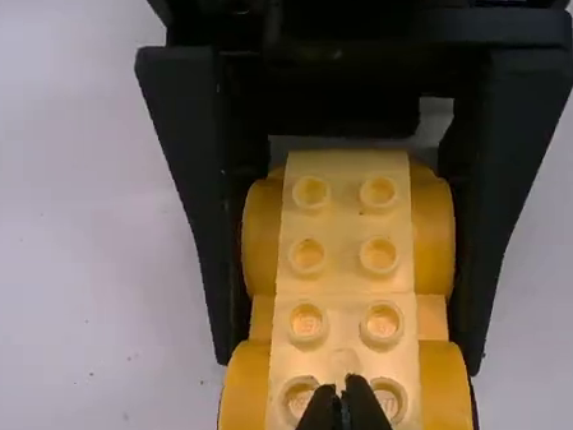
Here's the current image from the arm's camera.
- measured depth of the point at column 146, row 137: 0.190 m
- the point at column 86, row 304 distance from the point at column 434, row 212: 0.110 m
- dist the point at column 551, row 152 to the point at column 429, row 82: 0.066 m
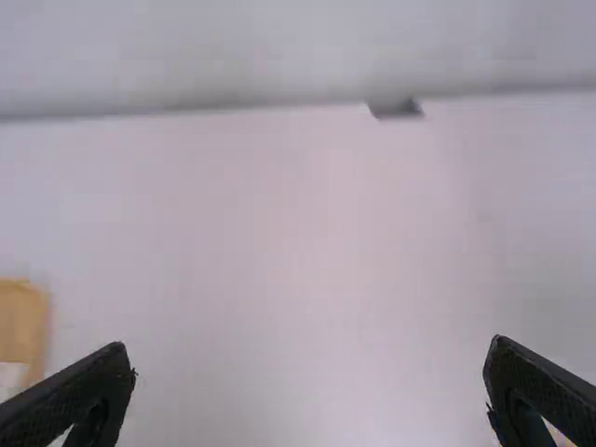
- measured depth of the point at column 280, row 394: 0.266 m
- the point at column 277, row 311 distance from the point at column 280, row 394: 0.063 m
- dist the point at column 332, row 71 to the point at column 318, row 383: 0.330 m
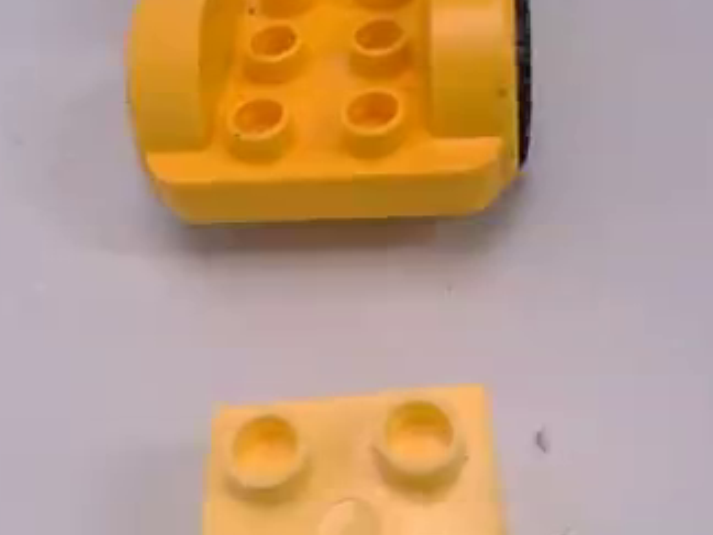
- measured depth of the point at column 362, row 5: 0.137 m
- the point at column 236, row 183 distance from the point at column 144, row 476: 0.042 m
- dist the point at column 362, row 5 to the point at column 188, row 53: 0.030 m
